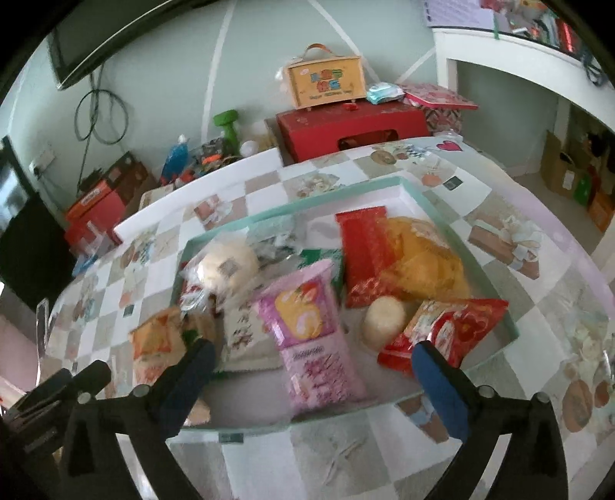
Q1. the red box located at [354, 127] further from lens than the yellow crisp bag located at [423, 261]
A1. Yes

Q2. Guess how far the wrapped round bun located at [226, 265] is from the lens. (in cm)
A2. I'd say 18.8 cm.

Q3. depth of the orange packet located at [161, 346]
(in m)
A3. Close to 0.149 m.

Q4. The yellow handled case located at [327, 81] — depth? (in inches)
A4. Around 18.2 in.

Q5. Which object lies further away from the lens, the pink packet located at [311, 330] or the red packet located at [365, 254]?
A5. Probably the red packet.

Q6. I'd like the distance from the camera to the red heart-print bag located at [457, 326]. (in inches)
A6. 4.7 in from the camera.

